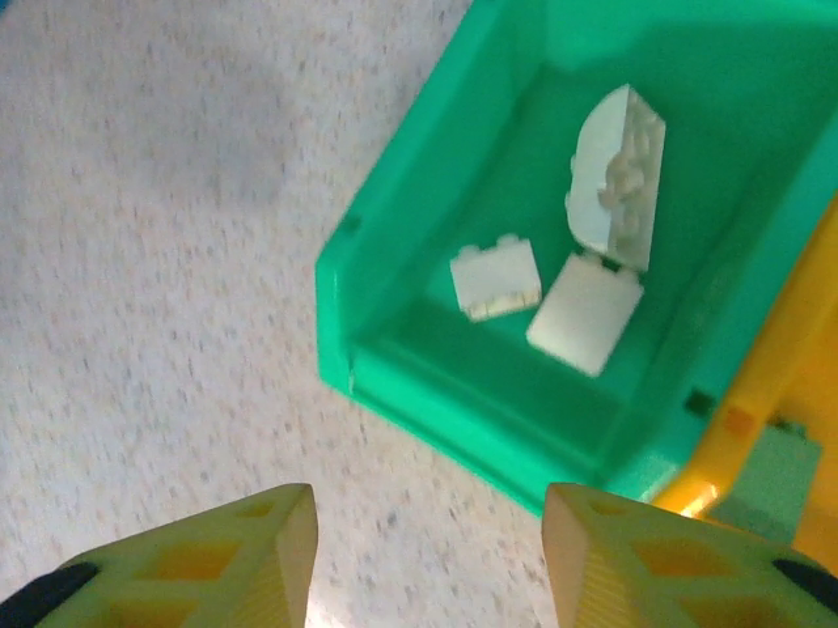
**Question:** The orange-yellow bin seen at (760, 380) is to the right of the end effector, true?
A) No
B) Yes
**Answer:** B)

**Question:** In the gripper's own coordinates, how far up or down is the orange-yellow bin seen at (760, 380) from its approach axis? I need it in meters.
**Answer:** up by 0.002 metres

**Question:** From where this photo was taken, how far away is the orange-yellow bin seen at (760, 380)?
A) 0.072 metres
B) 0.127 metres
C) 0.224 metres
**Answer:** B)

